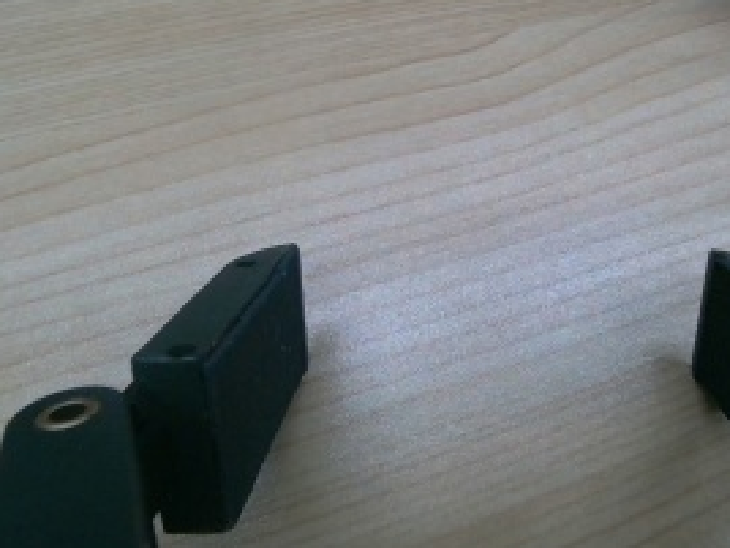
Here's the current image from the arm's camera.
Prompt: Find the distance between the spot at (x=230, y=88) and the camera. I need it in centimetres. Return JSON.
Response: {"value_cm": 14.6}

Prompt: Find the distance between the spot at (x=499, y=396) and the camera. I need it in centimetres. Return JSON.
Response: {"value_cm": 10.6}

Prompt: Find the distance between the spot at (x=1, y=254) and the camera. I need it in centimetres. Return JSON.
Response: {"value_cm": 13.1}

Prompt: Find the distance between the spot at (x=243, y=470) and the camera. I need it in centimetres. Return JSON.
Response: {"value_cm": 7.5}

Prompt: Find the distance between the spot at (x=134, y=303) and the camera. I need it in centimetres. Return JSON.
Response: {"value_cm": 12.2}

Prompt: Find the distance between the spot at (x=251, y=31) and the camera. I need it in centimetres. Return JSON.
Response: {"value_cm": 15.3}

